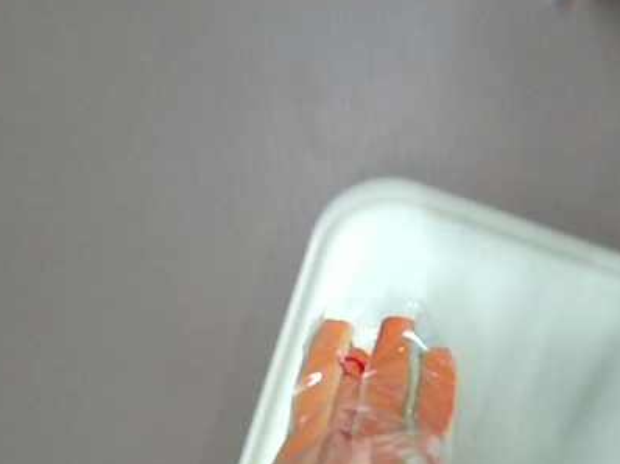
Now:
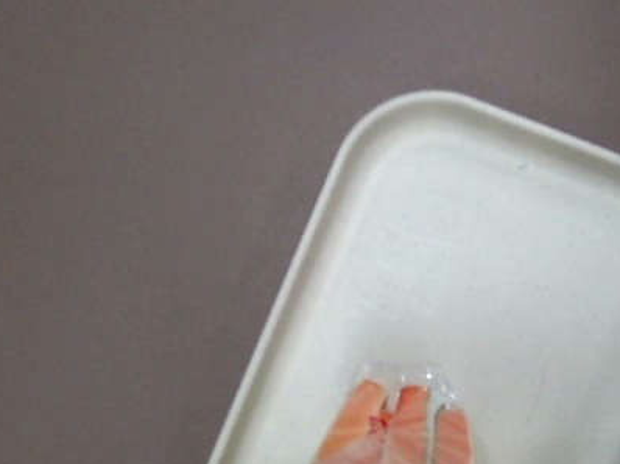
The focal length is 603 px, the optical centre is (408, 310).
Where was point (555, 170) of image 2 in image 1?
[490, 237]
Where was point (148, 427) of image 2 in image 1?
[182, 458]
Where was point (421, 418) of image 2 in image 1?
moved
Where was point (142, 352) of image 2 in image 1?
[169, 401]
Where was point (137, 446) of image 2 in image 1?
out of view
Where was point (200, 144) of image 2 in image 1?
[195, 227]
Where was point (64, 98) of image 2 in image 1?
[71, 193]
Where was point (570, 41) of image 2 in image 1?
[498, 125]
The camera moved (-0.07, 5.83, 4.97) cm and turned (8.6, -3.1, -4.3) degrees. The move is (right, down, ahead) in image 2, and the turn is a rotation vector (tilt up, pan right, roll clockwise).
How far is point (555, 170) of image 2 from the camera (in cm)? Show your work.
Same point in image 1: (490, 237)
Lens distortion: small
Without the rotation = (490, 237) rotated by (-8.6, 3.1, 4.3) degrees = (525, 335)
Shift in y = 335 - 170 = 165 px
Pixels from centre = 335 - 310 = 25 px
Depth = (focal length * move down - pixels from centre * move ahead) / shift = (603 * 5.83 - 25 * 4.97) / 165 = (3515.49 - 124.25) / 165 = 3391.24 / 165 = 20.6 cm
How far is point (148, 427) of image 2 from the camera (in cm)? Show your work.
Same point in image 1: (182, 458)
Lens distortion: small
Without the rotation = (182, 458) rotated by (-8.6, 3.1, 4.3) degrees = (195, 537)
Shift in y = 537 - 427 = 110 px
Pixels from centre = 537 - 310 = 227 px
Depth = (focal length * move down - pixels from centre * move ahead) / shift = (603 * 5.83 - 227 * 4.97) / 110 = (3515.49 - 1128.19) / 110 = 2387.3 / 110 = 21.7 cm
